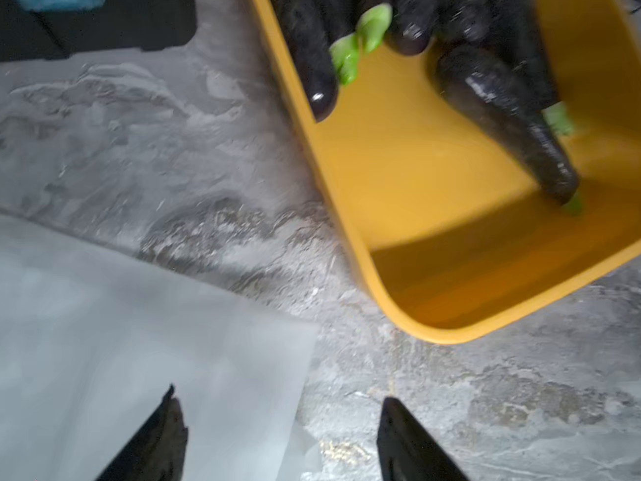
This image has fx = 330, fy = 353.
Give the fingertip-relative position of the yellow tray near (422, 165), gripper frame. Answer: Should be 116 millimetres to the right, 9 millimetres up and 206 millimetres forward.
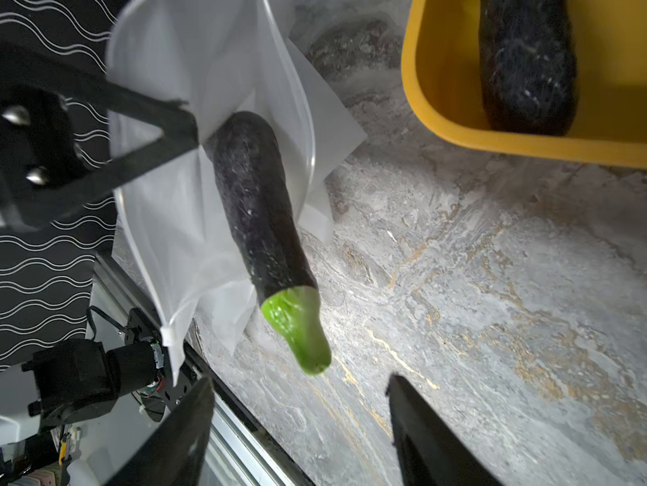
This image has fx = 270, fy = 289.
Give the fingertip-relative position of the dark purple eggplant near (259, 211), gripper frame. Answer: Should be 22 millimetres to the left, 41 millimetres up and 57 millimetres forward.
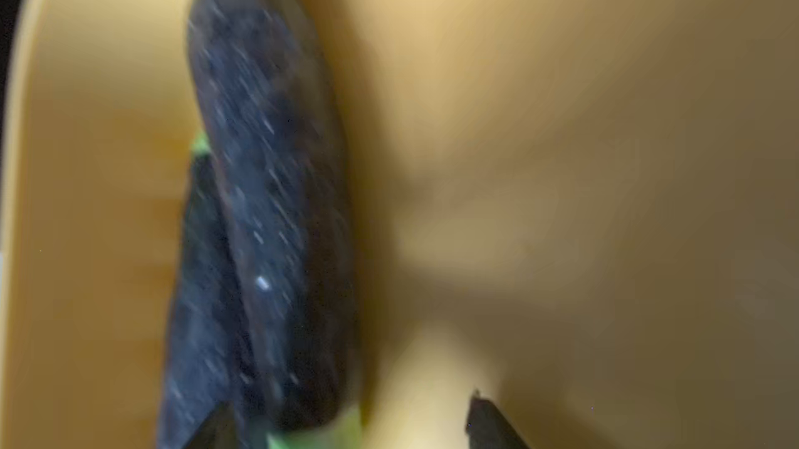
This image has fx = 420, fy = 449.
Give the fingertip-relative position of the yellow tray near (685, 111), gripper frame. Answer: Should be 67 millimetres to the right, 62 millimetres up and 21 millimetres forward.
